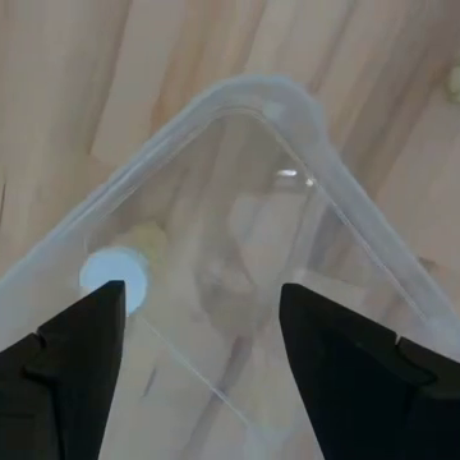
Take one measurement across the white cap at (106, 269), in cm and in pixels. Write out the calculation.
Actual size ≈ 2.5 cm
Opposite edges: (85, 259), (146, 290)
Size in the image = √((146 - 85)² + (290 - 259)²) = 68 px
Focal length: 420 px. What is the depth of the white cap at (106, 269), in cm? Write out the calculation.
Depth = focal length · actual size / size in the image = 420 · 2.5 / 68 = 15.4 cm
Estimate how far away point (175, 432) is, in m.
0.259
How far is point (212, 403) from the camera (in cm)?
25.0
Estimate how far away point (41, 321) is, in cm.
23.9
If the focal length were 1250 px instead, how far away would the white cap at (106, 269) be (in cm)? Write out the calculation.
Depth = focal length · actual size / size in the image = 1250 · 2.5 / 68 = 46.0 cm
